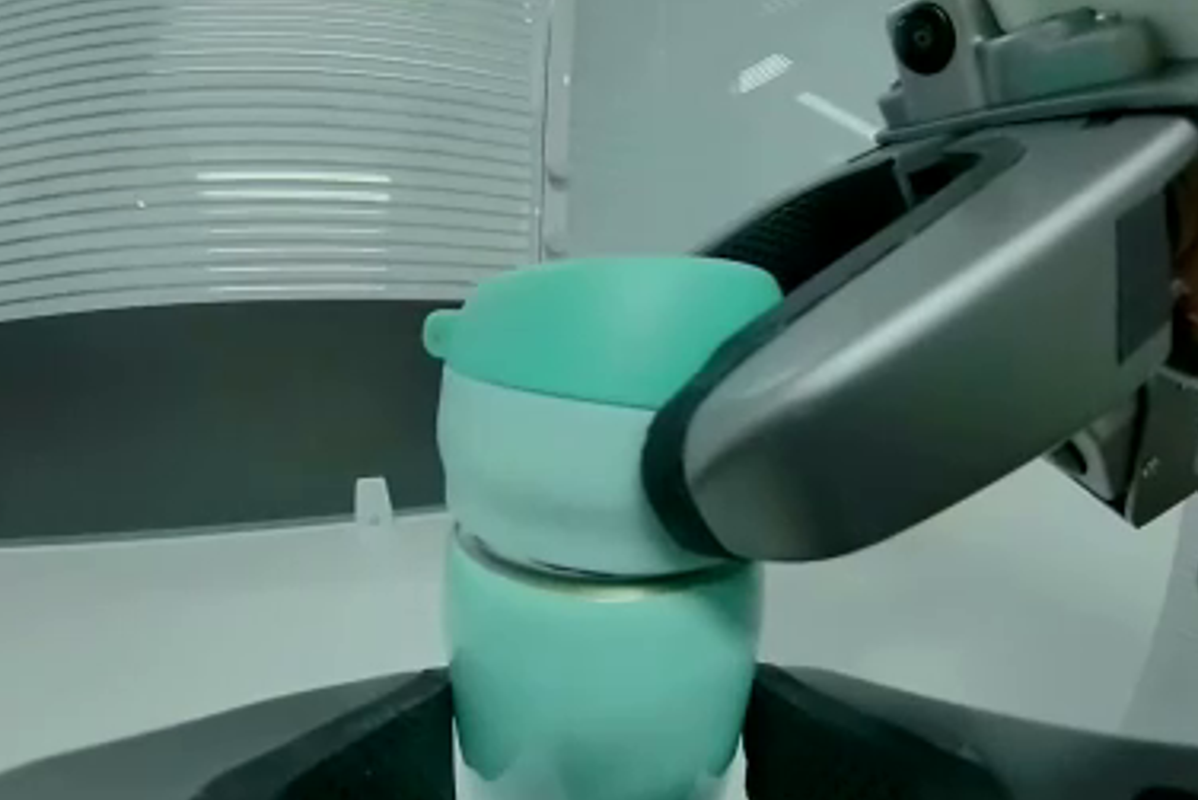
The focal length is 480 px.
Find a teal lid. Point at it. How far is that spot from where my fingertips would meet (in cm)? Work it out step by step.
Where the fingertips would meet: pixel (637, 663), depth ≈ 11.0 cm
Teal lid: pixel (587, 326), depth ≈ 6.0 cm
Ahead = object depth − fingertip depth = 6.0 − 11.0 = -5.0 cm
Right of the fingertips ≈ -1.0 cm
Down from the fingertips ≈ -6.8 cm
Distance = √(ahead² + right² + down²) = √((-5.0)² + (-1.0)² + (-6.8)²) = 8.5 cm
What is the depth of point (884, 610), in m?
0.376
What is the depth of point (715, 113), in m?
0.651
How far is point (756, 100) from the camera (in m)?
0.628
